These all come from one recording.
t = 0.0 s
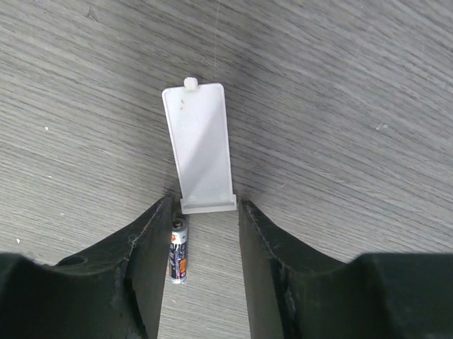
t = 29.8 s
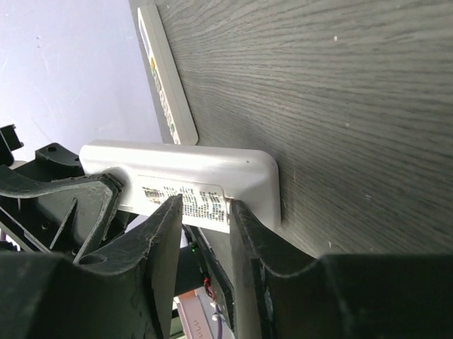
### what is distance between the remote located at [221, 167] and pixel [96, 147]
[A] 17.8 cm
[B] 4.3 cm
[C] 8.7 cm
C

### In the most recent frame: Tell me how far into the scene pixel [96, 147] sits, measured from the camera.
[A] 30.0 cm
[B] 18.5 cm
B

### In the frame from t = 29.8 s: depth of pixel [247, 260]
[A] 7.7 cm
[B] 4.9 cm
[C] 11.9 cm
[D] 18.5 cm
A

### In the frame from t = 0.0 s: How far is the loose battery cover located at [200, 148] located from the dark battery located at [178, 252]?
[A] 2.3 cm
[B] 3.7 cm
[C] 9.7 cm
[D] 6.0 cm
D

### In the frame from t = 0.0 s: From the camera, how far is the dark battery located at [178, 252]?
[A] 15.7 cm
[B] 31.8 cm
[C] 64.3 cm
A

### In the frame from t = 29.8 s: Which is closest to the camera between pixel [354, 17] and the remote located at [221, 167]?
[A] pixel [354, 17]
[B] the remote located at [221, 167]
A

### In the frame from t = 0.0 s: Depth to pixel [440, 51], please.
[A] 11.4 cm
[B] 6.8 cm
A

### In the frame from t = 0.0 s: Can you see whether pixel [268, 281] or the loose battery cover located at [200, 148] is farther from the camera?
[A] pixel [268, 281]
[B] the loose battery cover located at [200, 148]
B

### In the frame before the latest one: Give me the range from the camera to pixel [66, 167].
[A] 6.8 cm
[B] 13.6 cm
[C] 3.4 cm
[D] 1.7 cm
B

